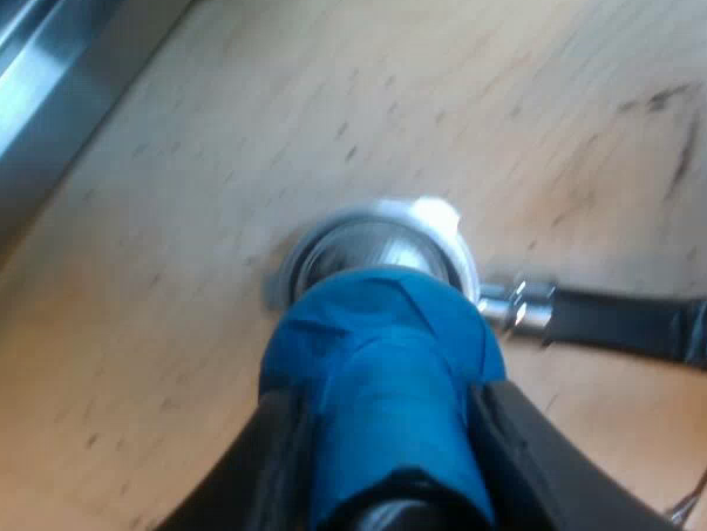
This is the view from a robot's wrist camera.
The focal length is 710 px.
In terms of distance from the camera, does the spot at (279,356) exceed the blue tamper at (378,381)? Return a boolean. true
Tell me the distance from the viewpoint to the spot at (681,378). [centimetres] about 26.5 cm
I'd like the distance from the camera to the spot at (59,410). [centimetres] about 22.8 cm
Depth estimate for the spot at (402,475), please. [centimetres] about 8.8 cm
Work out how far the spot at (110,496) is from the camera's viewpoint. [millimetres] about 229 mm
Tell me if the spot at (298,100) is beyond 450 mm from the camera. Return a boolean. false
